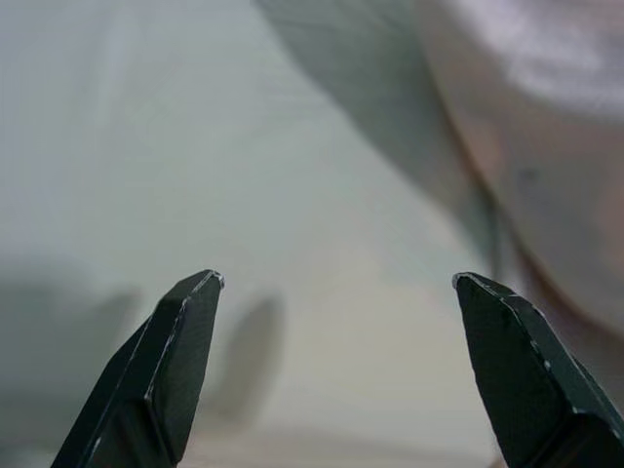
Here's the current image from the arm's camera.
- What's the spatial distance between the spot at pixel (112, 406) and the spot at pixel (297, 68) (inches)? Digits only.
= 7.6
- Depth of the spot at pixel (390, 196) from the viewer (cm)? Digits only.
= 20.6
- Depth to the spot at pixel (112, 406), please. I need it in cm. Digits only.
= 6.4
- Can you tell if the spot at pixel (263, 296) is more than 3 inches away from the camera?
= yes
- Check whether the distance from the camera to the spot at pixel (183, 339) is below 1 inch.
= no
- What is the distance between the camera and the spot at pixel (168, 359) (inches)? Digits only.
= 2.9
